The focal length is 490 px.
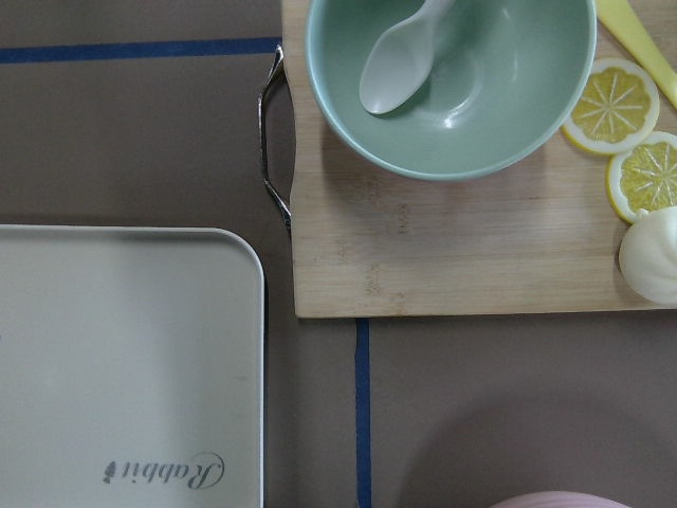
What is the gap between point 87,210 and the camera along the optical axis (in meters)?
0.337

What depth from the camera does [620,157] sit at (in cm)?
30.4

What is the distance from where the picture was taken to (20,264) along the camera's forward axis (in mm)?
343

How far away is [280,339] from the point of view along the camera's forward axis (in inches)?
13.26

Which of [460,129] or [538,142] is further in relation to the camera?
[460,129]

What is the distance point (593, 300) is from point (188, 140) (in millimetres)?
286

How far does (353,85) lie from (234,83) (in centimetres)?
9.2

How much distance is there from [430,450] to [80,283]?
0.268 metres

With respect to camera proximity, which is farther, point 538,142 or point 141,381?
point 141,381

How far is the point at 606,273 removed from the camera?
1.024 feet

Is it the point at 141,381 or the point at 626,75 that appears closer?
the point at 626,75

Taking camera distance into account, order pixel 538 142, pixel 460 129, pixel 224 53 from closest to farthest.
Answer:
pixel 538 142 < pixel 460 129 < pixel 224 53

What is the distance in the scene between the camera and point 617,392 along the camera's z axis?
0.327 m

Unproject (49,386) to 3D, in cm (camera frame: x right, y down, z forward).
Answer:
(-20.7, 9.6, 34.7)

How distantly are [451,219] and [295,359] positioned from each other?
0.141m

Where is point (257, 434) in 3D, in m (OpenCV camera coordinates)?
(-0.057, 0.127, 0.340)

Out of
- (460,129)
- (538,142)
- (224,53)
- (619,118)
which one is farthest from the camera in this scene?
(224,53)

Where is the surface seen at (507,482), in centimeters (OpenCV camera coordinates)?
(11.5, 15.8, 33.5)

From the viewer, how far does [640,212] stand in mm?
304

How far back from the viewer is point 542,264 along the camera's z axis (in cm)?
31.4

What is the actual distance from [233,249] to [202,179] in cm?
5.1

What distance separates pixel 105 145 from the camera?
1.091 feet

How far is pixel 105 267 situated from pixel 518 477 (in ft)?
1.047
